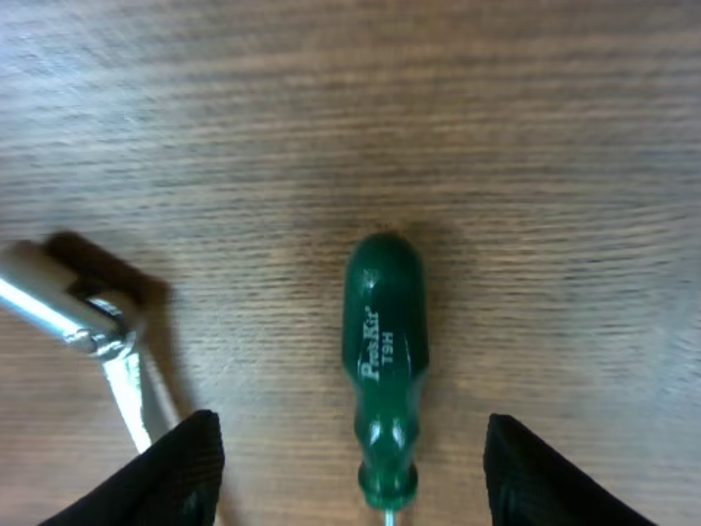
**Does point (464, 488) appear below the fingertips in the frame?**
yes

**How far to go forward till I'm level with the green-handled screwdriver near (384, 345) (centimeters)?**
0.7 cm

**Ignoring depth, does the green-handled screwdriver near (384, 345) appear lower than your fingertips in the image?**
no

